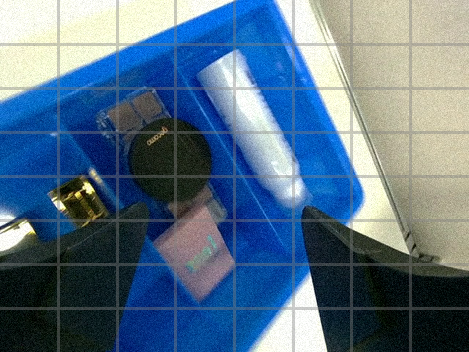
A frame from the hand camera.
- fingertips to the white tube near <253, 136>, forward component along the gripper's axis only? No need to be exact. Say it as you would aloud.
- Eleven centimetres.
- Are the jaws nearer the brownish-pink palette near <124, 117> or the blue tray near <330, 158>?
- The brownish-pink palette.
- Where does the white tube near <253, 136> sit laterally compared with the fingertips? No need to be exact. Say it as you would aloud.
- Right: two centimetres.
